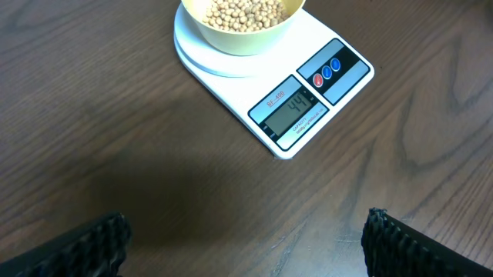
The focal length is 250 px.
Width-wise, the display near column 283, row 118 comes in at 0.8 in.
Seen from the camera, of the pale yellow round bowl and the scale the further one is the scale.
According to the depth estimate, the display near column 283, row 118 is 9.8 in from the camera.
